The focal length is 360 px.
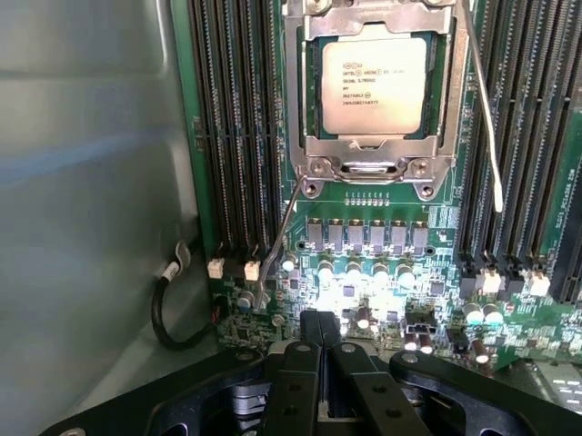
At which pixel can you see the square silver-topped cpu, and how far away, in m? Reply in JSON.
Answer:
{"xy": [374, 84], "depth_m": 0.151}

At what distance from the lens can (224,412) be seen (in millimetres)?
97

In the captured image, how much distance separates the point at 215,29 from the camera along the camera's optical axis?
15.9cm

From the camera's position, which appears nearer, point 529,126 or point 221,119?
point 529,126

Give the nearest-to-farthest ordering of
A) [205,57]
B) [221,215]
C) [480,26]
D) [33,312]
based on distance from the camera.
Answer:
[33,312] → [480,26] → [205,57] → [221,215]

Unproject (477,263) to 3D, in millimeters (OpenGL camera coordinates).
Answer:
(90, -20, -171)

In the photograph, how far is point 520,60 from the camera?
14.2 centimetres

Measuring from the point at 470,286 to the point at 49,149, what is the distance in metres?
0.174

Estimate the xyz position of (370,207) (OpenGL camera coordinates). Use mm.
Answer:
(40, 7, -178)

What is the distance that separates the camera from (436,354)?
20.2cm

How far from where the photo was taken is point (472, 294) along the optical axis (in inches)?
7.29

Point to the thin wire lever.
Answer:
(280, 241)

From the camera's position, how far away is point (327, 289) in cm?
20.1

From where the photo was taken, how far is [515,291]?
0.531 ft

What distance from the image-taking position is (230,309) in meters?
0.220

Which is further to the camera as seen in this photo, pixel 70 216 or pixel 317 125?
pixel 317 125

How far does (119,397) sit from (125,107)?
0.348 feet

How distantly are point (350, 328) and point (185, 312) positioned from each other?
3.68 inches

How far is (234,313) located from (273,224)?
2.68 inches
